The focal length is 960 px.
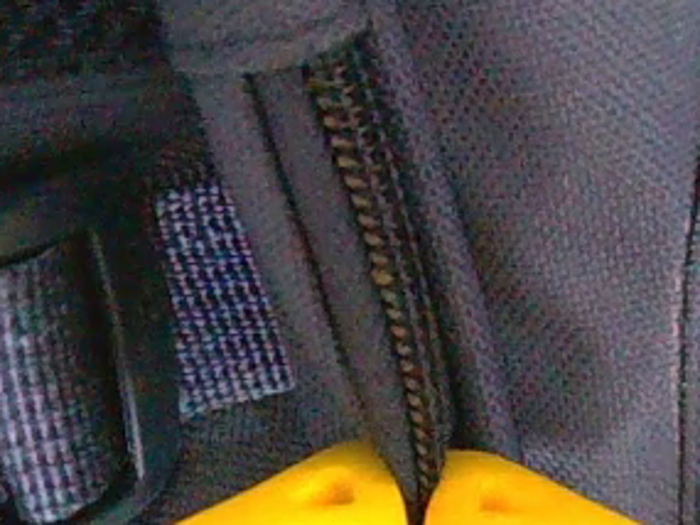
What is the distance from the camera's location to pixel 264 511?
0.256 ft

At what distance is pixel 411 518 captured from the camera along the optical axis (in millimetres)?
80

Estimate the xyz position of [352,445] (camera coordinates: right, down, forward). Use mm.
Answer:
(0, 17, 89)

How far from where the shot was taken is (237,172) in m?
0.080

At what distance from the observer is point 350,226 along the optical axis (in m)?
0.081

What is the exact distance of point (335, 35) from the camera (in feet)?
0.249

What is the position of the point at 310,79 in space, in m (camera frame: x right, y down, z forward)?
(-0.003, -0.015, 0.077)

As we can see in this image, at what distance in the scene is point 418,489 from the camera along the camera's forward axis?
0.083 meters

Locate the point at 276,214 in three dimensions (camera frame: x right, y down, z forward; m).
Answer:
(-0.006, -0.004, 0.081)

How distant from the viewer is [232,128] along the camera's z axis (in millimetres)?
78

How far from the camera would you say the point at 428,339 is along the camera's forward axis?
8.6 centimetres

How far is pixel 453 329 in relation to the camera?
8.7 cm
